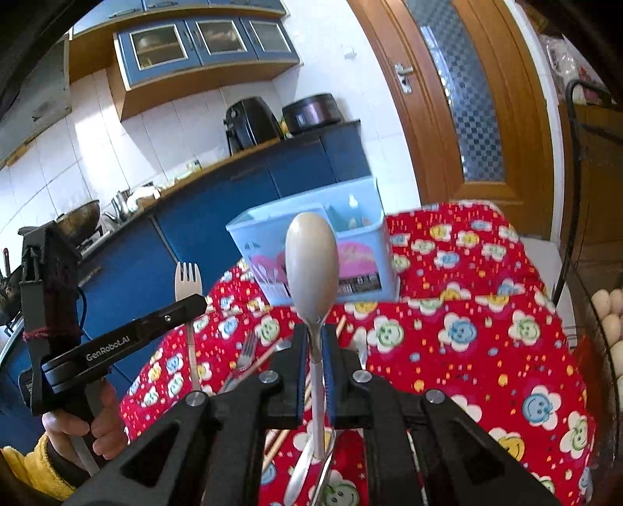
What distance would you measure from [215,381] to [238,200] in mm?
658

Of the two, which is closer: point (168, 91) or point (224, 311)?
point (224, 311)

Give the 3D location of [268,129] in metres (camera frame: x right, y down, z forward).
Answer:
(-0.213, -0.682, 0.994)

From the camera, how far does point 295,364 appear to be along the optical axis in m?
0.085

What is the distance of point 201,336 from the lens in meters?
0.338

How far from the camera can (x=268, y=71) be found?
43.69 inches

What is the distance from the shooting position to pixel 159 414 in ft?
0.745

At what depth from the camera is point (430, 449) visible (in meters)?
0.045

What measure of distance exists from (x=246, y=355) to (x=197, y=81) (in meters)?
1.290

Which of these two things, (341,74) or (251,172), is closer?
(251,172)

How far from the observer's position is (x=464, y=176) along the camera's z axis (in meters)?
1.050

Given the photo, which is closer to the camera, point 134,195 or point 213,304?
point 213,304

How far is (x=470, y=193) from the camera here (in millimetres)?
1074

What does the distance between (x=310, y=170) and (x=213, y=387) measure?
0.978m

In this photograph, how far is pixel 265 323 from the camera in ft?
0.991

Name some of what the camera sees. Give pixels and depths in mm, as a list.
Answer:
- fork [187,278]: 199 mm
- beige spoon [312,264]: 99 mm

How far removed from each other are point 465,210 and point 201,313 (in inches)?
17.21

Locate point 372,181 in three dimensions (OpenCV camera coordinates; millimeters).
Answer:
(66, -98, 245)
